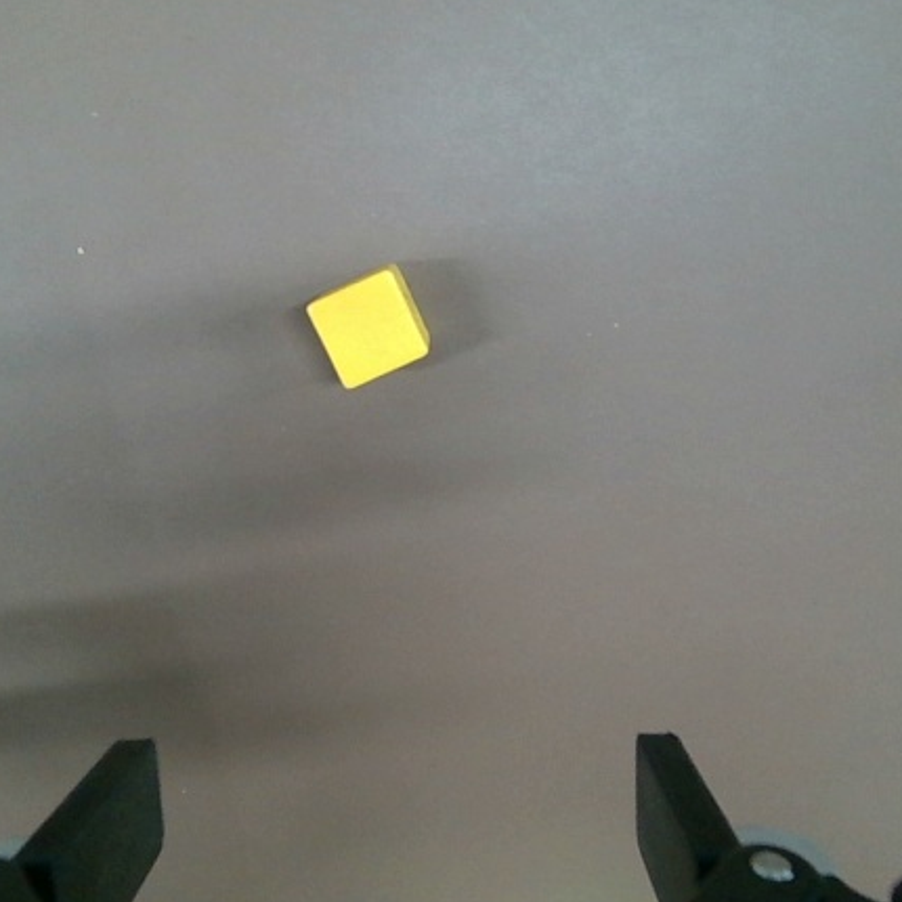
the block @ (366, 326) left-right offset from the jaws: 3.2 cm to the left
forward distance from the fingertips along the approach axis to the block @ (366, 326): 28.4 cm
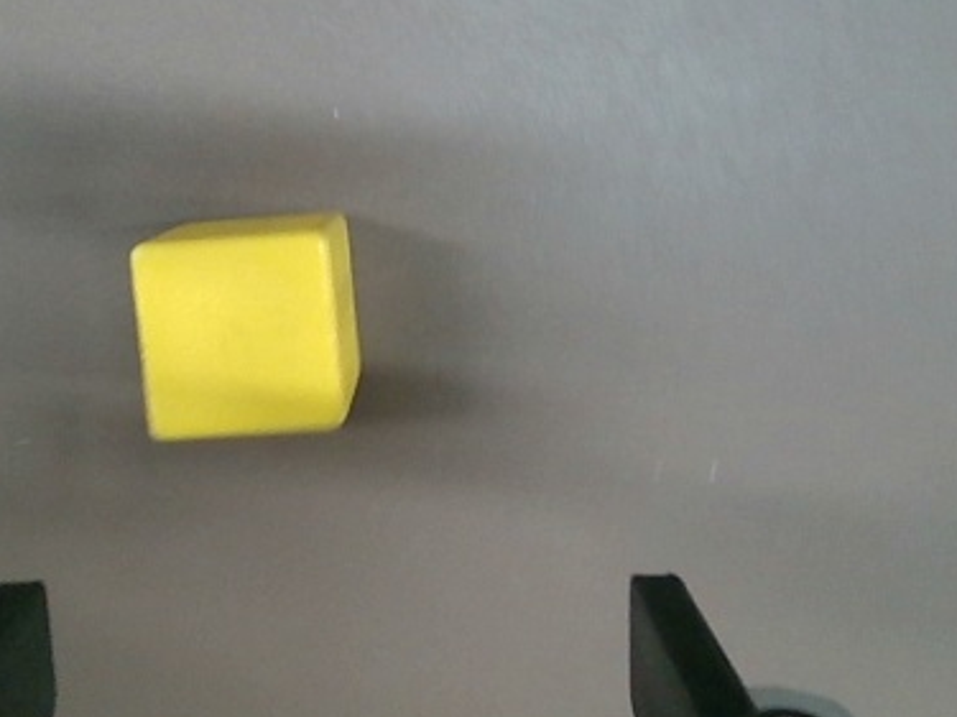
the block @ (241, 322) left-right offset from the jaws: 3.0 cm to the left
forward distance from the fingertips along the approach axis to the block @ (241, 322): 9.1 cm
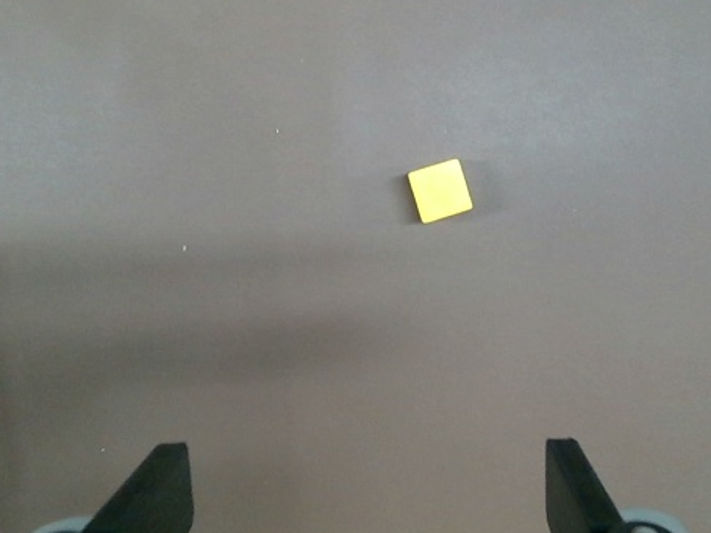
the block @ (439, 191) left-right offset from the jaws: 4.5 cm to the right
forward distance from the fingertips along the approach axis to the block @ (439, 191): 42.3 cm
